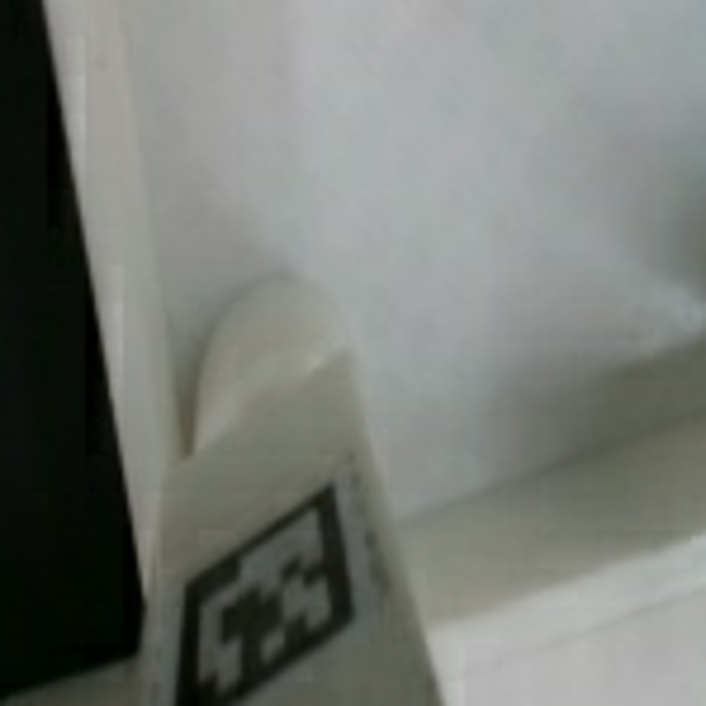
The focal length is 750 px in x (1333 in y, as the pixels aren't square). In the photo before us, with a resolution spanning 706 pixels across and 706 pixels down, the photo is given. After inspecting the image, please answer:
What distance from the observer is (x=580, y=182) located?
156 mm

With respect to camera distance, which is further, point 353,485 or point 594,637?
point 594,637

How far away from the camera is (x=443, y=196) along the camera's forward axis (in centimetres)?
15.2

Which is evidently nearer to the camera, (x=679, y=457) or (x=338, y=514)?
(x=338, y=514)

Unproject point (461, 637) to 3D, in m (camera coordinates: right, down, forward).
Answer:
(0.020, 0.030, 0.140)

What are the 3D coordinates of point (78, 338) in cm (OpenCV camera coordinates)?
(-5.4, -0.2, 14.5)

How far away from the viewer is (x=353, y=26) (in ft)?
0.469

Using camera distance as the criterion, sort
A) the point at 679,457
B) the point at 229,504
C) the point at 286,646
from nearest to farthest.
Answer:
the point at 286,646, the point at 229,504, the point at 679,457

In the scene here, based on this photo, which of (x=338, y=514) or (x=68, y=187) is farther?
(x=68, y=187)

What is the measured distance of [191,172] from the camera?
0.143 meters

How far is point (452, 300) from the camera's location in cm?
15.6

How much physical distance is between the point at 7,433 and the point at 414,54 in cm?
9.1

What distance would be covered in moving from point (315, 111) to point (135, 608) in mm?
71

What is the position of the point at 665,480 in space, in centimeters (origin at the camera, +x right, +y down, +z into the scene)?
(6.4, 1.5, 15.6)

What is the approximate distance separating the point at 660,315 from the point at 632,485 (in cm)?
2.2

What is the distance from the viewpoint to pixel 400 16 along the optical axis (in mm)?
144

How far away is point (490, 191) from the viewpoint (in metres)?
0.153

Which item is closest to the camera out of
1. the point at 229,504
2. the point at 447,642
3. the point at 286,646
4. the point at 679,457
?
the point at 286,646

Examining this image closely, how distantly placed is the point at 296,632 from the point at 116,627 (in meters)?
0.091

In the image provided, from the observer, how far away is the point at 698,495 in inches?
5.96

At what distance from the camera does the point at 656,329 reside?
0.537ft

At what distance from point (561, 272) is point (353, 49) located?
0.168 ft

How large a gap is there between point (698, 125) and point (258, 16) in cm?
9.0
